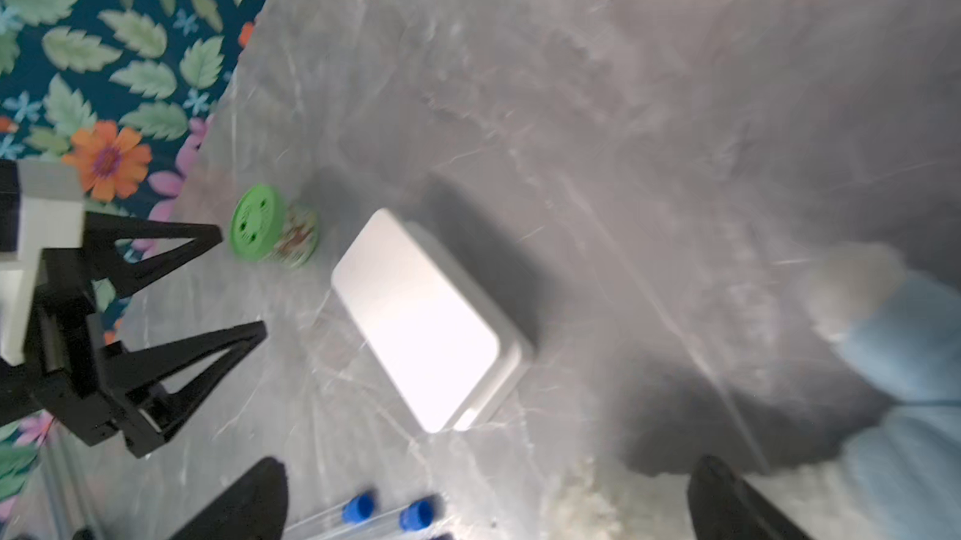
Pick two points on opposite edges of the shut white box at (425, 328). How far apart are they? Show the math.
True size ≈ 14.7 cm
Edge pixels: (350, 244), (496, 407)
Size in pixels = sqrt((496 - 350)^2 + (407 - 244)^2) = 219 px
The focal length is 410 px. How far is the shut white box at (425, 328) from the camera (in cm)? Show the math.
Distance from the camera = focal length * true size / size in pixels = 410 * 14.7 / 219 = 27.5 cm
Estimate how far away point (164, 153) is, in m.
0.616
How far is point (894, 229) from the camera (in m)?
0.196
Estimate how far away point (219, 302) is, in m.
0.472
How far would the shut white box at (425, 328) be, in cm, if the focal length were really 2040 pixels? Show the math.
Distance from the camera = focal length * true size / size in pixels = 2040 * 14.7 / 219 = 136.9 cm
